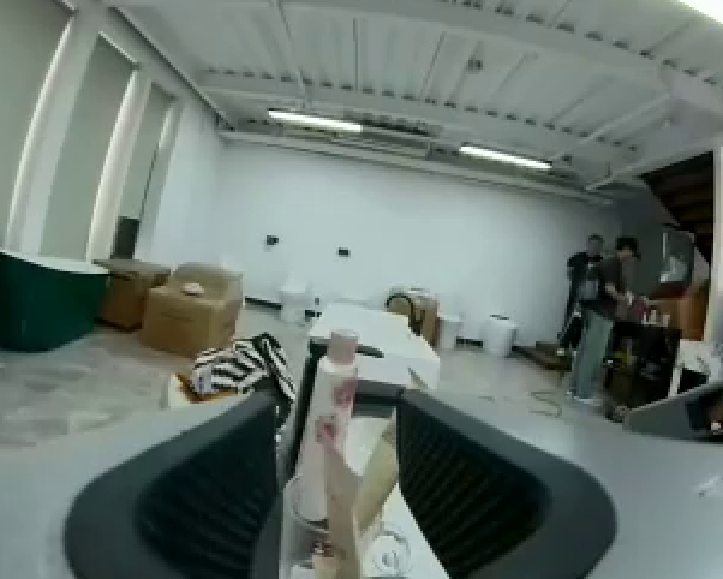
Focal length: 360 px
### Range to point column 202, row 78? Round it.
3.75 metres

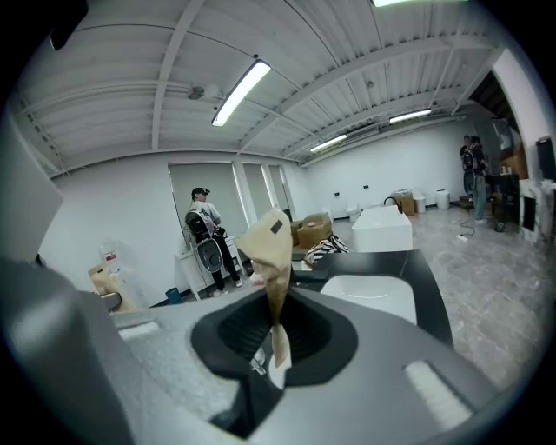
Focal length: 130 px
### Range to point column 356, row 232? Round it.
1.62 metres

